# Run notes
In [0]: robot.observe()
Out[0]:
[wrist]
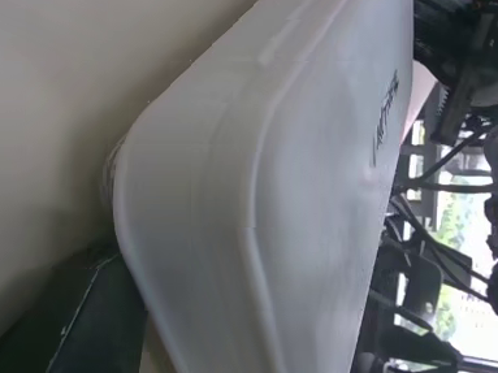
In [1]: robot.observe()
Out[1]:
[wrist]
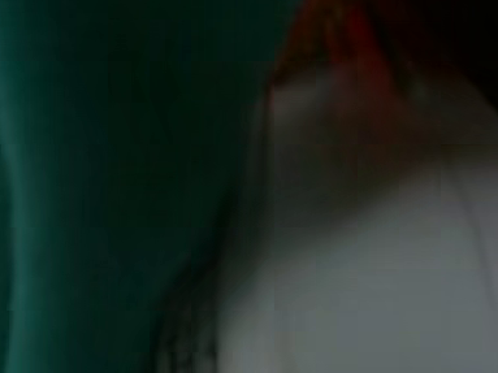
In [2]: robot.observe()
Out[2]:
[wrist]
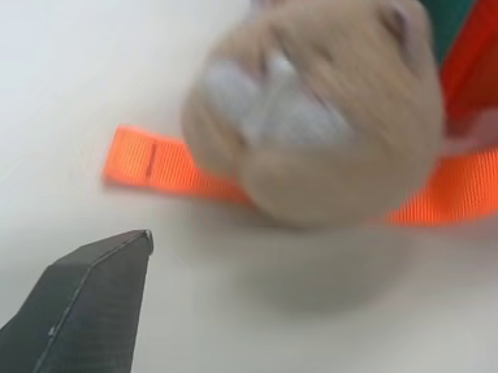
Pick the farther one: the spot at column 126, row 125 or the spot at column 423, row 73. I'd go with the spot at column 126, row 125.
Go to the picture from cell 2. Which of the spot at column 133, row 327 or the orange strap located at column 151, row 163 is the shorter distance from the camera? The spot at column 133, row 327 is closer to the camera.
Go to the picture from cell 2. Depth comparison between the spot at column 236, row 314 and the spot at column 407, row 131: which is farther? The spot at column 236, row 314, it's more distant.
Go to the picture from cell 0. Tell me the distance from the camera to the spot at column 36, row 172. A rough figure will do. The spot at column 36, row 172 sits about 8 centimeters away.
